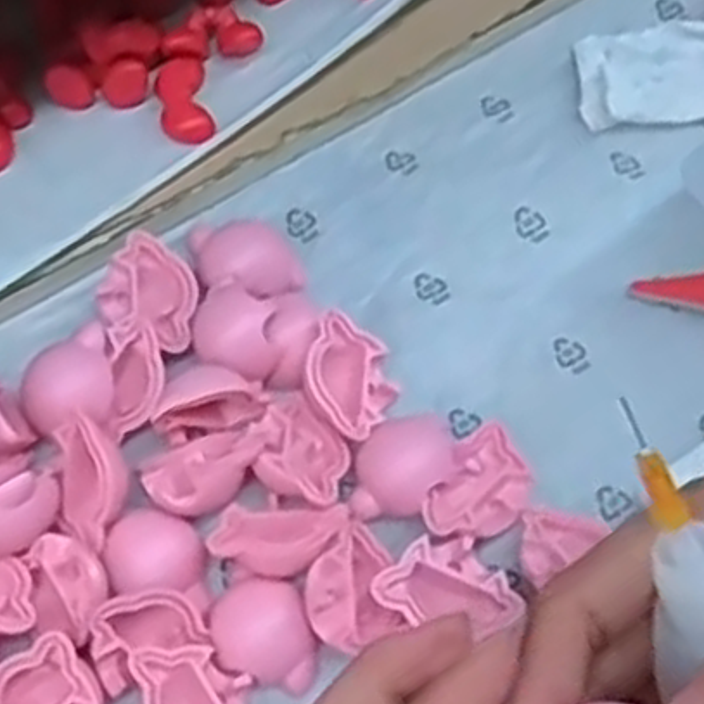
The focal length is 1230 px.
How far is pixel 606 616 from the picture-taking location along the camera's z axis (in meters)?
0.245

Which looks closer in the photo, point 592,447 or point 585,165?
point 592,447

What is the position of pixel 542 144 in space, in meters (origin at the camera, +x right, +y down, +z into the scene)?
(0.061, -0.066, 0.393)

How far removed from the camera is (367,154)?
1.288ft

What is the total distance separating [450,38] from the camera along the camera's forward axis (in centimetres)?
39.8

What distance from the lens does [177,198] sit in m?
0.374

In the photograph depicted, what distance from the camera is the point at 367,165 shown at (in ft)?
1.281

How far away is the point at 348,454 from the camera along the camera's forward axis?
1.111ft

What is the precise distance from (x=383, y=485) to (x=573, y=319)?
8.0 cm

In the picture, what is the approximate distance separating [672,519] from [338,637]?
0.389 ft

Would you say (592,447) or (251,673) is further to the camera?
(592,447)

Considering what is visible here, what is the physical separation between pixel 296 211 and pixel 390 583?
126 mm

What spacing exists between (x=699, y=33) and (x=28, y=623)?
0.285m

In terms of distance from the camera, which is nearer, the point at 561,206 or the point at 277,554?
the point at 277,554

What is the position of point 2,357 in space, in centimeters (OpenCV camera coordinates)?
(-10.2, 0.2, 35.5)

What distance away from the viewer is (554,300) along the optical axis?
0.368 m

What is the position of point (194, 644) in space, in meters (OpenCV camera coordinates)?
(-0.040, 0.074, 0.313)

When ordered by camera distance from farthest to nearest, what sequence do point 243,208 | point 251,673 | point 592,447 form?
point 243,208 → point 592,447 → point 251,673

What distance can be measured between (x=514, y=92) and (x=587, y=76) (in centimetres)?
2.4

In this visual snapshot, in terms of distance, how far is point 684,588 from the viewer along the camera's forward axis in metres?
0.228

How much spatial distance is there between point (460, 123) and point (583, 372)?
0.307 feet

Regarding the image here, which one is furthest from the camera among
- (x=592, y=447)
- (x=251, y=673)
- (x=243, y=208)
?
(x=243, y=208)

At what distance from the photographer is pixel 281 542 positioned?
323 mm
